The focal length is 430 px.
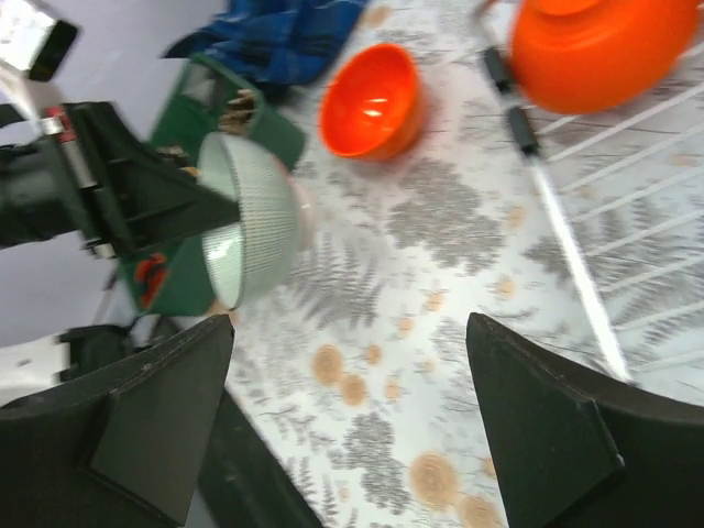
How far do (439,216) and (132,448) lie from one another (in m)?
0.335

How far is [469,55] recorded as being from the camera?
40.2 cm

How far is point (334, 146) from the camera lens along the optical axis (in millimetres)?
413

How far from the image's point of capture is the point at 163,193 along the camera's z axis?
11.66 inches

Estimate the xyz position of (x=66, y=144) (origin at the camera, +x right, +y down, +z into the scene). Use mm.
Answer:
(-173, -75, 258)

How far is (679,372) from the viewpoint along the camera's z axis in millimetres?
257

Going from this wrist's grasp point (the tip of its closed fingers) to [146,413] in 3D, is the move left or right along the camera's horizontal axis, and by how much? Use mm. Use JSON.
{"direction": "left", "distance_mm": 41}

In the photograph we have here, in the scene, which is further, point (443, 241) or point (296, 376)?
point (296, 376)

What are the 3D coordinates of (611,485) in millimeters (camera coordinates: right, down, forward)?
(41, 34, 68)

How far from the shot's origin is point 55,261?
2.334ft

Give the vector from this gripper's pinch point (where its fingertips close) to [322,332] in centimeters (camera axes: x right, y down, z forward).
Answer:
(-2.9, 4.6, 29.3)

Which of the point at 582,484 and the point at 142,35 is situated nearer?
the point at 582,484

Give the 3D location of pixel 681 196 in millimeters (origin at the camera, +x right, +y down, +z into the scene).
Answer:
(212, -47, 275)

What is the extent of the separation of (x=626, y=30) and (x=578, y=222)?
0.124m

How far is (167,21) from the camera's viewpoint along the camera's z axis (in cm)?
64.4

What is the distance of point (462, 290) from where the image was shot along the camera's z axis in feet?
1.169

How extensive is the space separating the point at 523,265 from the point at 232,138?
0.227 m

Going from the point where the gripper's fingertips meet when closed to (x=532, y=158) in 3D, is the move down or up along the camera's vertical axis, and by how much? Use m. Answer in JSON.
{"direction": "up", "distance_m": 0.088}

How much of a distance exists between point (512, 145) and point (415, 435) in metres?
0.252

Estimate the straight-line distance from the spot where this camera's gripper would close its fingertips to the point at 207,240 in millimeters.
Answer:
212

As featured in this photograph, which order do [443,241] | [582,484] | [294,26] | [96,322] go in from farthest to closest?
[96,322], [294,26], [443,241], [582,484]

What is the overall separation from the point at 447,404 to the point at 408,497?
0.083m

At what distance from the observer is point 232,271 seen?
31.6 cm

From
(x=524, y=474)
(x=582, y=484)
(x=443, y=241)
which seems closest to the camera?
(x=582, y=484)

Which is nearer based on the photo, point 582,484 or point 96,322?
point 582,484

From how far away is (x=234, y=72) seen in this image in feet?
1.715

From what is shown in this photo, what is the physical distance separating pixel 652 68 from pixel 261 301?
41.8 centimetres
